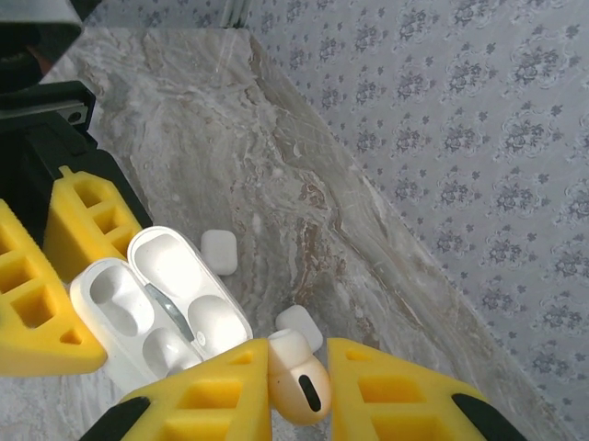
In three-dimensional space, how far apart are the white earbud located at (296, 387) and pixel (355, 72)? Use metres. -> 0.641 m or so.
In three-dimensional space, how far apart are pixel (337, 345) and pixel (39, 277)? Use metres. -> 0.097 m or so.
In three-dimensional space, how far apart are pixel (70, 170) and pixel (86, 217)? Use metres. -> 0.019 m or so.
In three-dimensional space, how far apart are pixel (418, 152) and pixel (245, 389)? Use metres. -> 0.589 m or so.
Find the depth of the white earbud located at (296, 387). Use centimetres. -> It's about 8.2 cm away.
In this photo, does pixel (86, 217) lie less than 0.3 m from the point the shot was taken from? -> yes
